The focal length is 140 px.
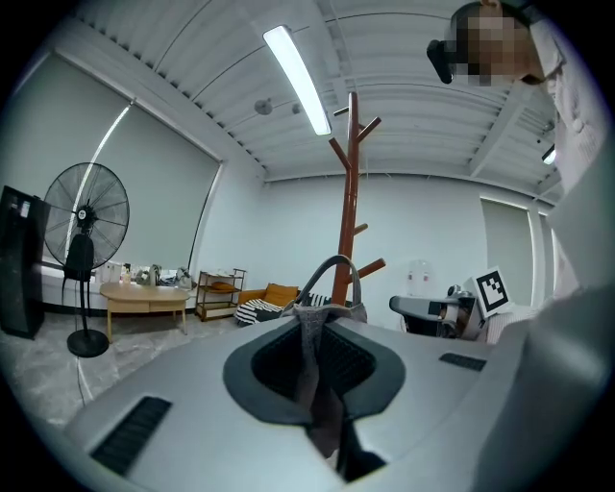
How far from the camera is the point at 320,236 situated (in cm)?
227.1

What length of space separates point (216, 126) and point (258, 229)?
75.70 inches

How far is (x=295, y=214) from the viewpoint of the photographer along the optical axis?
252.0cm

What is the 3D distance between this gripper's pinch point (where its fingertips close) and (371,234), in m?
2.09

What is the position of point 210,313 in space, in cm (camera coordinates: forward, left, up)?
(172.8, 138.1, -97.2)

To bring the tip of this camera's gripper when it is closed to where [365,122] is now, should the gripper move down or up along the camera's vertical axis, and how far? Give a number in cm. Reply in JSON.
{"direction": "up", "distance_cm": 158.8}

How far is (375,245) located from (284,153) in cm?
211.0

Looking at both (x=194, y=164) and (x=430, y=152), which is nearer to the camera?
(x=430, y=152)

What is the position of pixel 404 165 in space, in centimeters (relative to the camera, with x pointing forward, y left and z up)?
(183.1, -147.2, 122.8)

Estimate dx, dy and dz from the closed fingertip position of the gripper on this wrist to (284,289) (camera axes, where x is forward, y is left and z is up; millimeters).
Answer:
(2067, 368, -633)

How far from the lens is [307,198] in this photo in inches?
99.06

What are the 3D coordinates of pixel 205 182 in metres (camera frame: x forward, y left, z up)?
(1.923, 1.640, 1.011)

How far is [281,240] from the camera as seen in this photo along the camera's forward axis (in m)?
2.51

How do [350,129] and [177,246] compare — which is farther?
[177,246]

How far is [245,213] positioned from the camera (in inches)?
100.07

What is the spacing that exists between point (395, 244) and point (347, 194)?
6.113 ft

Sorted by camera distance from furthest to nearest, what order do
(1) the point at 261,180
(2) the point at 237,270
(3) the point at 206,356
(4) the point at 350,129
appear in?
(1) the point at 261,180
(2) the point at 237,270
(4) the point at 350,129
(3) the point at 206,356

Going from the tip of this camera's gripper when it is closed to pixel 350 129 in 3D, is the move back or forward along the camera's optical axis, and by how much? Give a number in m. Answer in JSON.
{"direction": "forward", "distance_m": 0.261}

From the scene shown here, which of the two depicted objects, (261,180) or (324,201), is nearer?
(324,201)

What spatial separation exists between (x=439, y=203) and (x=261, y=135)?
9.486ft

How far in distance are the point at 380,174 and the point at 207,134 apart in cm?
276.2

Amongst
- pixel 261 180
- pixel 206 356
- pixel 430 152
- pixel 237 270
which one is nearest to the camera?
pixel 206 356

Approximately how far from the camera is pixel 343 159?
32.9 centimetres

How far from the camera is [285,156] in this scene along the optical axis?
231.4 centimetres

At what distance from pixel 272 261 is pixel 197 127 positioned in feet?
7.93

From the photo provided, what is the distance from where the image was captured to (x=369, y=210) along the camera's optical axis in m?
2.07

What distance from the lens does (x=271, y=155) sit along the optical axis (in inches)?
91.32
